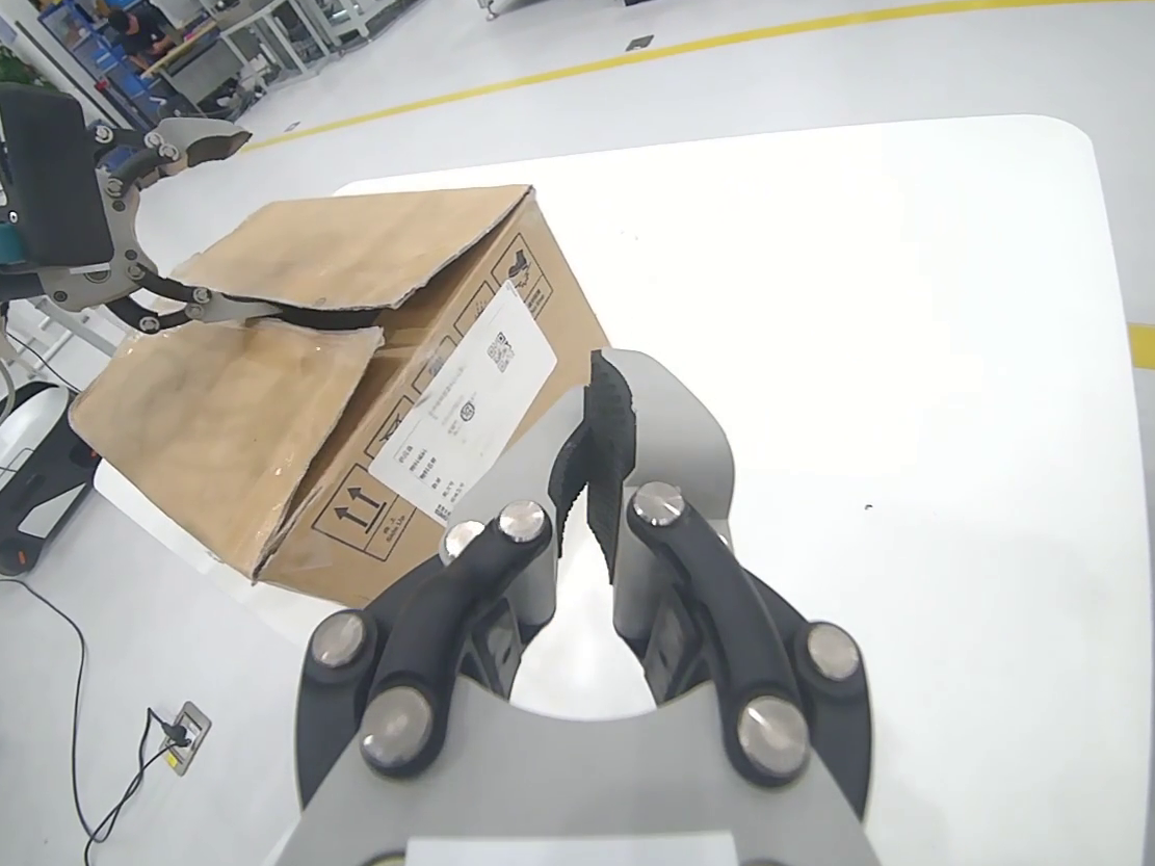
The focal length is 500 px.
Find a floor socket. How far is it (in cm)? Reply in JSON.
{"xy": [189, 724], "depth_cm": 105.8}
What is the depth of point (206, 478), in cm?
24.4
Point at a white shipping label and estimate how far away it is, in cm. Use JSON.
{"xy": [458, 411], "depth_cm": 27.5}
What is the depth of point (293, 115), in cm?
357.6
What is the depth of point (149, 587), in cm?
133.9
